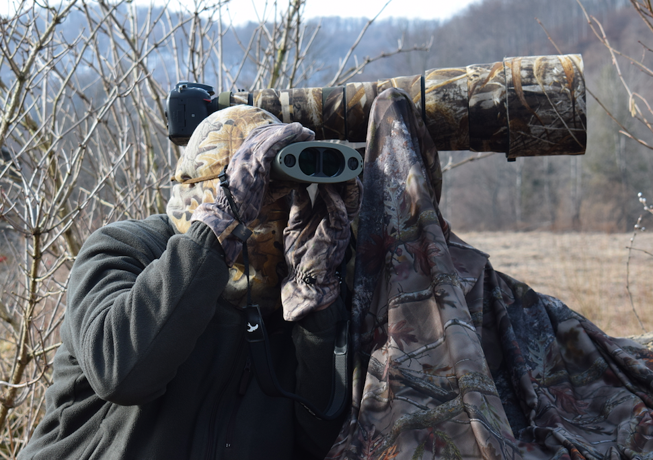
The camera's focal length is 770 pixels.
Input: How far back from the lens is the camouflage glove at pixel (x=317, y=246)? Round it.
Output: about 108 centimetres
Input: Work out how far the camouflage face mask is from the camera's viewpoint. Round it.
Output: about 107 centimetres
